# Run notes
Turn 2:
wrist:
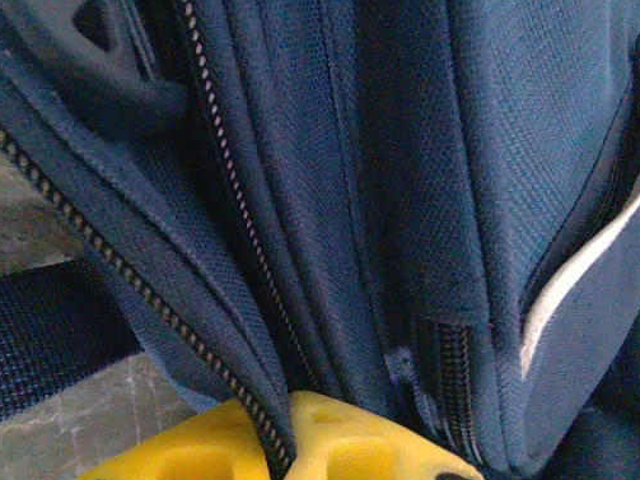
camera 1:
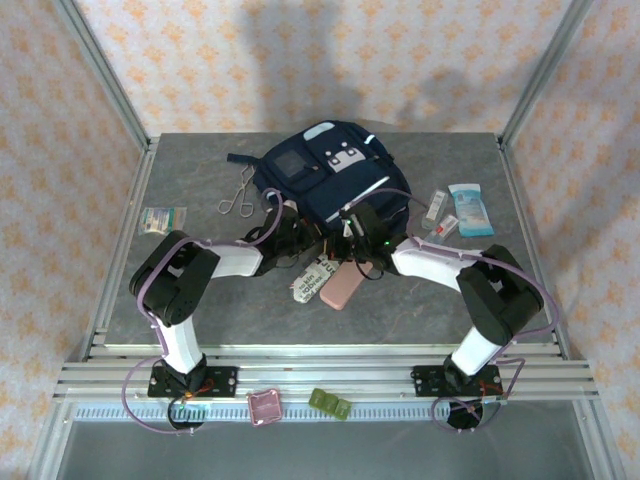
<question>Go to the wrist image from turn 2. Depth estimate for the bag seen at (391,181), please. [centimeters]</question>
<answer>Roughly 9.0 cm</answer>
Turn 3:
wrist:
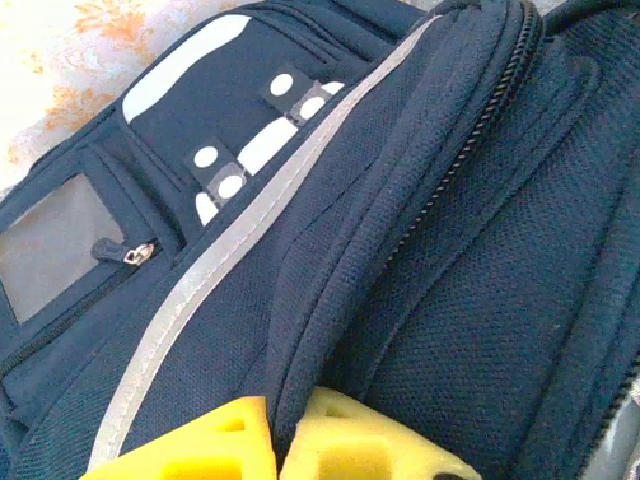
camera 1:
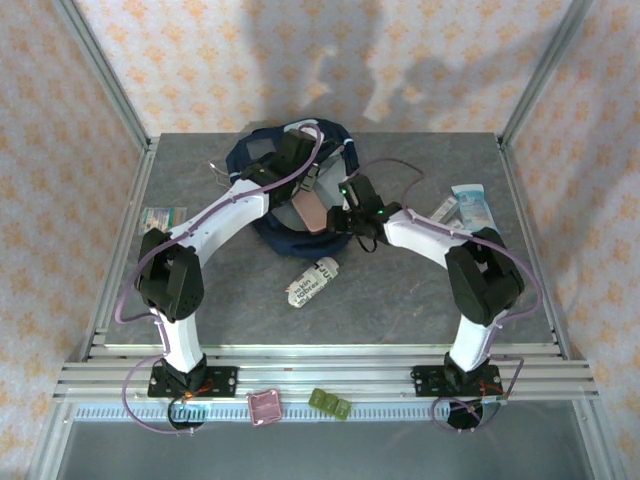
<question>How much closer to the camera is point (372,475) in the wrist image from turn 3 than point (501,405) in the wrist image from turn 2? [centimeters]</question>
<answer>3.0 cm</answer>
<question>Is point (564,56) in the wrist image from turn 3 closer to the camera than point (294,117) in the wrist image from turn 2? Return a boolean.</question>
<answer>False</answer>
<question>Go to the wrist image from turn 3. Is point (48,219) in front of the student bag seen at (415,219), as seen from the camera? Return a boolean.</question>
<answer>False</answer>
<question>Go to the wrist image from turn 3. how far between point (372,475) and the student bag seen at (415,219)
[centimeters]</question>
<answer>Roughly 4.2 cm</answer>
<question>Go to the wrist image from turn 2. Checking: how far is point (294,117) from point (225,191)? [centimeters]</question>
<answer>Roughly 1.6 cm</answer>
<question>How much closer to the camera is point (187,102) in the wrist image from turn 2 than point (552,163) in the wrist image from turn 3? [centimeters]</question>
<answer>2.4 cm</answer>
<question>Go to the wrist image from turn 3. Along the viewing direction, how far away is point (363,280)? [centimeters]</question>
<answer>Roughly 8.3 cm</answer>
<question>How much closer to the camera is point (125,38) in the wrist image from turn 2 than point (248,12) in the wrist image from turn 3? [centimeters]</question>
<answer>27.8 cm</answer>
